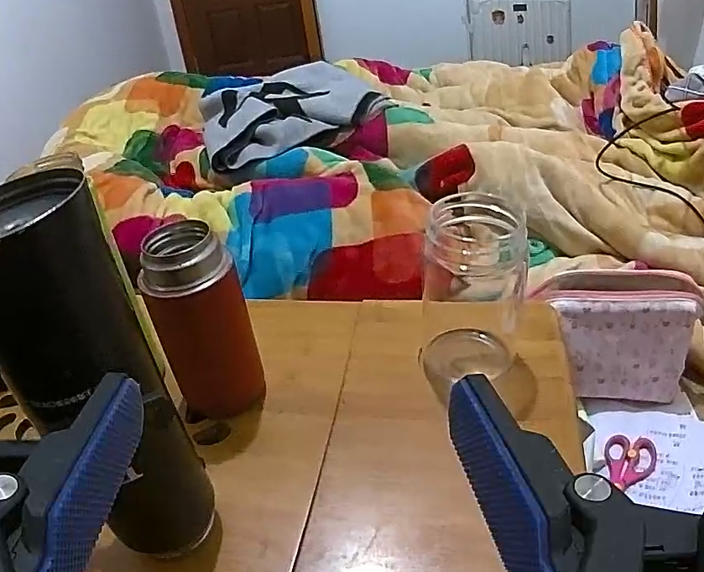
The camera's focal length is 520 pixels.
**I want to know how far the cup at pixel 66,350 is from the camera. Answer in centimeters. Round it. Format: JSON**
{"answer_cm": 16}

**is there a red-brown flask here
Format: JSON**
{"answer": true}

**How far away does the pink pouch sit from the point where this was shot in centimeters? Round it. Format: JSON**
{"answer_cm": 48}

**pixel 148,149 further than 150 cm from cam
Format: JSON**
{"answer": false}

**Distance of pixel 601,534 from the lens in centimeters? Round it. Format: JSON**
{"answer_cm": 7}

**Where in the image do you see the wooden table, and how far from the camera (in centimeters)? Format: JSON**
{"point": [386, 501], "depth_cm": 28}

